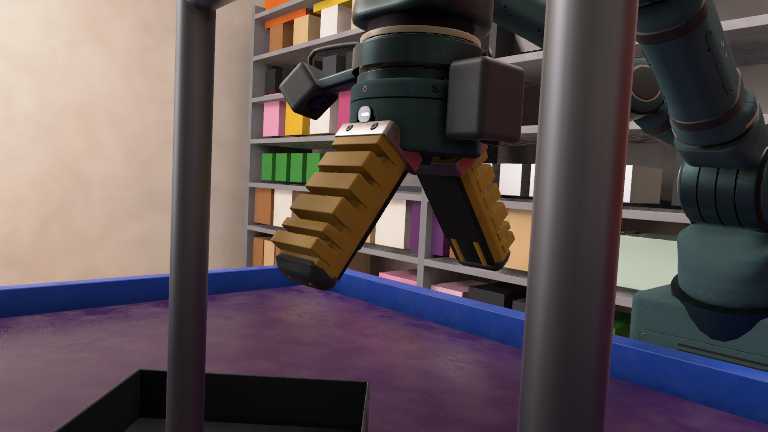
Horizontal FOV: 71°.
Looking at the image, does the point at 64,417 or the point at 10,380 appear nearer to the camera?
the point at 64,417

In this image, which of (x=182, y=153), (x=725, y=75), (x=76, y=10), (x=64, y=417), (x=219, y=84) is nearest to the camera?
(x=182, y=153)

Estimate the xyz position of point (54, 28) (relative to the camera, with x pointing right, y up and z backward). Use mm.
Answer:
(-2401, 1366, -3917)

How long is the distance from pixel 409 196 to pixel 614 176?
9.872 feet

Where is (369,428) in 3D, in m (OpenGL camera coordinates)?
(-0.014, -0.204, -0.517)

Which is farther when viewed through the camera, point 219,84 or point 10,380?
point 219,84

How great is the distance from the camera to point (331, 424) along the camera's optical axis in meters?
0.51

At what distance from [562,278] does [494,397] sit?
54.5 centimetres

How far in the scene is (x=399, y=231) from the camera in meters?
3.25

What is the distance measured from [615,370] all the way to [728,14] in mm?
2519

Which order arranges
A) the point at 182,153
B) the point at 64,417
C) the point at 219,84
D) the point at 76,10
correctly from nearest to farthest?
the point at 182,153
the point at 64,417
the point at 76,10
the point at 219,84

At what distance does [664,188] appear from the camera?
2.74m

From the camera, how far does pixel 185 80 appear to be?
25.0 centimetres

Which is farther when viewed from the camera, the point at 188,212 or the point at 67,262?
the point at 67,262

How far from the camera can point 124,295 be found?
960 millimetres

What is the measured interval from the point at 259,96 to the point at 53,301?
3.84 metres

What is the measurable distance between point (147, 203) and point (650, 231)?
12.274 feet

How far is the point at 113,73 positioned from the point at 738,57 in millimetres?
4123

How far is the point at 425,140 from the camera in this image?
0.25 meters

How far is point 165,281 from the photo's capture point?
100.8cm

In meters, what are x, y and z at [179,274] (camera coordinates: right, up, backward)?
(-0.097, -0.028, -0.256)

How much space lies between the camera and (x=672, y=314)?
30.11 inches

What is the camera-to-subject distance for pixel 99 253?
4.24 metres
